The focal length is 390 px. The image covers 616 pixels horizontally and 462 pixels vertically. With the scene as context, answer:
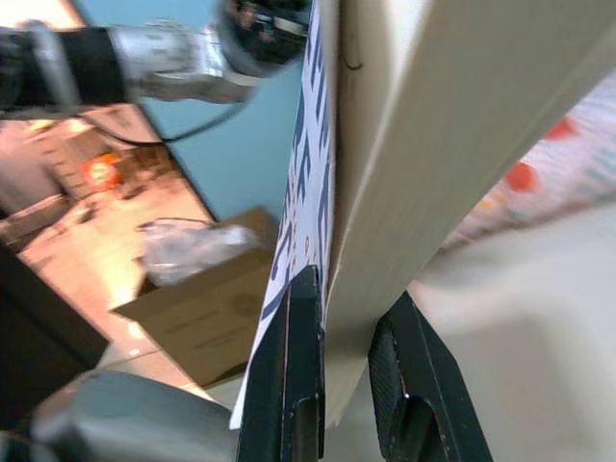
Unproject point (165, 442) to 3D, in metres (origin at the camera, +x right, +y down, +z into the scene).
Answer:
(-0.125, 0.187, 0.337)

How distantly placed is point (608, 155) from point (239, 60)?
56.4 centimetres

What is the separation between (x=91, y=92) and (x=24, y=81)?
40 millimetres

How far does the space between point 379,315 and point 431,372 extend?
15 mm

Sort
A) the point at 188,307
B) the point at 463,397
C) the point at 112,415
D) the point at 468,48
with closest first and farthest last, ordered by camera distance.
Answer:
the point at 468,48
the point at 463,397
the point at 112,415
the point at 188,307

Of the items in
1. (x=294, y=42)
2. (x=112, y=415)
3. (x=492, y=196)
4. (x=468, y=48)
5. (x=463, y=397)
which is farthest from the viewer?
(x=492, y=196)

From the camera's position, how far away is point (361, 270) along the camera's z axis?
0.219ft

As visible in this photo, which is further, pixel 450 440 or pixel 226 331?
pixel 226 331

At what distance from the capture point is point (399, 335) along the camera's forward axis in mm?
75

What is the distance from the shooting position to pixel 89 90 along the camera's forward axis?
284 mm

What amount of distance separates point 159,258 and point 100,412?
63.6 cm

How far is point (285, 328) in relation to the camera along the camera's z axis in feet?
0.244

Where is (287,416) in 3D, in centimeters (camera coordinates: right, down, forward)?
(-0.3, 3.0, 6.2)

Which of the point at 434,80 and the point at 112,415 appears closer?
the point at 434,80

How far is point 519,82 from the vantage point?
48 mm

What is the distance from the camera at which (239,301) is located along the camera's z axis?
855 mm

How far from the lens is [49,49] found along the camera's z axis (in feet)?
0.874

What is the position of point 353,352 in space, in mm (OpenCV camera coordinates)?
(11, 29, 90)

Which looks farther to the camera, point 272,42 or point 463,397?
point 272,42

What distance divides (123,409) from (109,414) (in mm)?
12

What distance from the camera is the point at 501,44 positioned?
1.77 inches

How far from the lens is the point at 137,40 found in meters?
0.284
